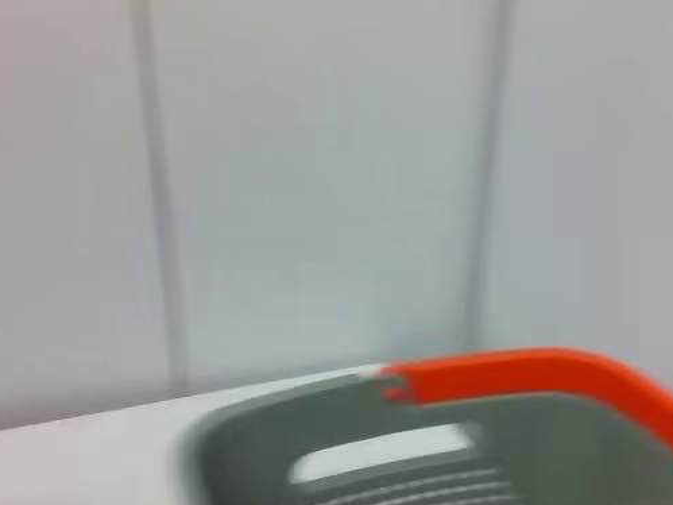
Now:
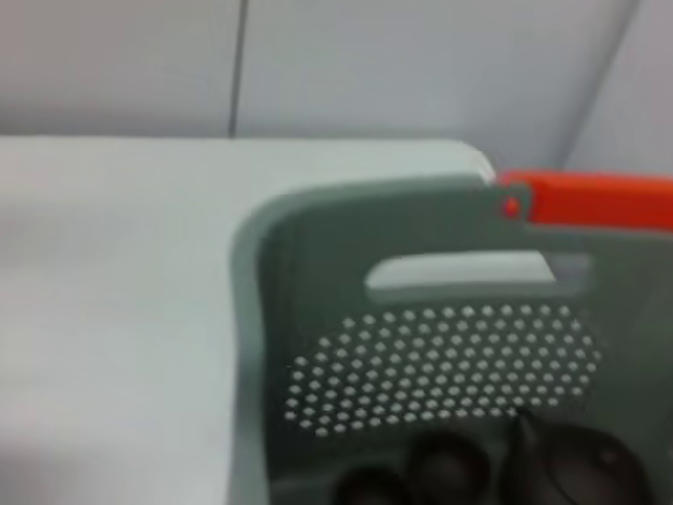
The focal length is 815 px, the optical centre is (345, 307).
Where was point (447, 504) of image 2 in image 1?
out of view
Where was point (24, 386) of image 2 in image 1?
out of view
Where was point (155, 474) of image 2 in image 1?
out of view
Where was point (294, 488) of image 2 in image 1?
out of view
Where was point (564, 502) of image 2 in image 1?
out of view
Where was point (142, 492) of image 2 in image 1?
out of view
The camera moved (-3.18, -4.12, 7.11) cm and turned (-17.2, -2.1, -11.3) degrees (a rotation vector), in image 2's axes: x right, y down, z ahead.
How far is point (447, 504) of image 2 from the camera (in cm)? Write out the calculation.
Match in image 1: out of view, so can't triangulate
Depth by eye: about 43.7 cm
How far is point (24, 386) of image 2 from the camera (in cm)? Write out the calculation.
Match in image 1: out of view, so can't triangulate
Depth by eye: about 46.9 cm
